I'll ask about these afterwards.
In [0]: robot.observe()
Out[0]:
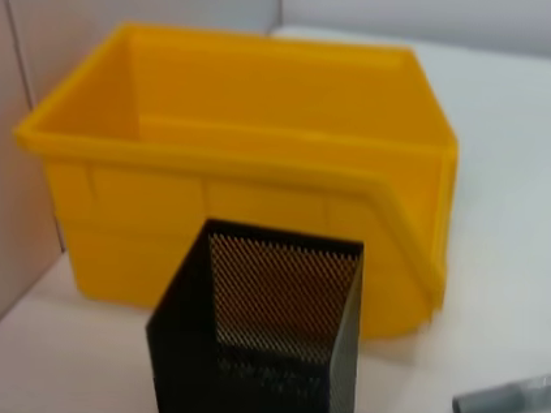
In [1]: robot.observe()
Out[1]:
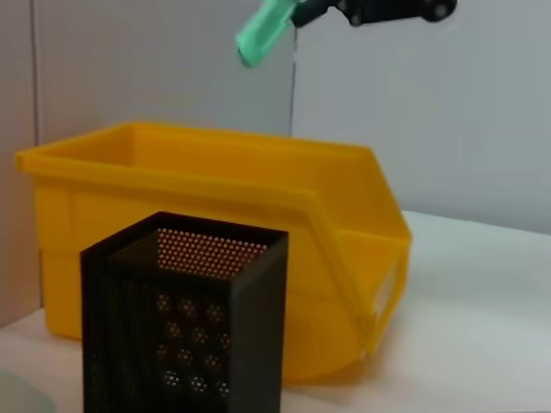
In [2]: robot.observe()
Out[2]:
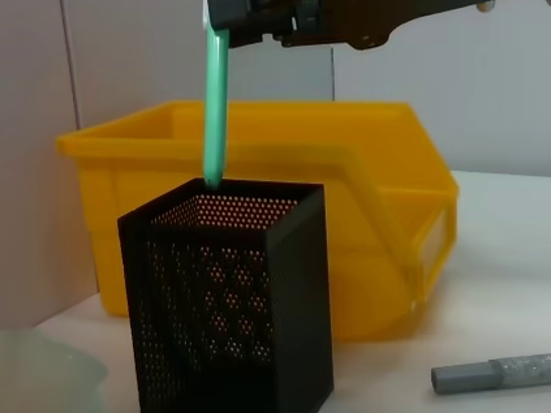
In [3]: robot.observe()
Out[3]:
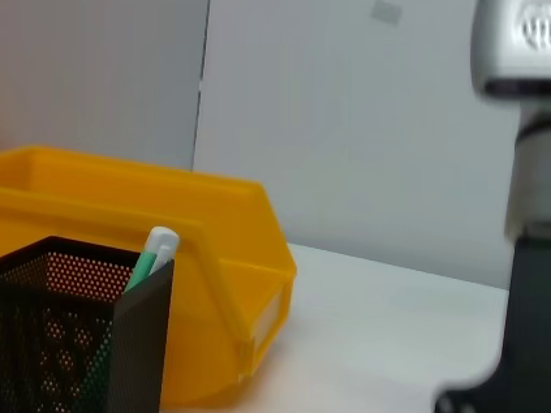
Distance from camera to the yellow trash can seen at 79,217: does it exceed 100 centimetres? No.
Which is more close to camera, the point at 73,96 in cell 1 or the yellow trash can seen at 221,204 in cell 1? Going with the yellow trash can seen at 221,204 in cell 1.
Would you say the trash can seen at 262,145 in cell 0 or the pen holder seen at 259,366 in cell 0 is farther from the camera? The more distant is the trash can.
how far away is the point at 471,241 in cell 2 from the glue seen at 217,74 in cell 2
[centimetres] 31.9 centimetres or so.
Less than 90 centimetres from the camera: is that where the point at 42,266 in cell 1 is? Yes.
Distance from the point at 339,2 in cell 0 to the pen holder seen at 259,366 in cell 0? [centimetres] Around 57.2 centimetres, point to point.
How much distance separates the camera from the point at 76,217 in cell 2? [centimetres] Somewhere near 54.4 centimetres.
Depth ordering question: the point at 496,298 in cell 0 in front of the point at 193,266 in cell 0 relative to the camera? No.
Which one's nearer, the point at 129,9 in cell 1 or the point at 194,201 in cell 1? The point at 194,201 in cell 1, by the look of it.
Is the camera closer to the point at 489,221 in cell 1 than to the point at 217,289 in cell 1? No.
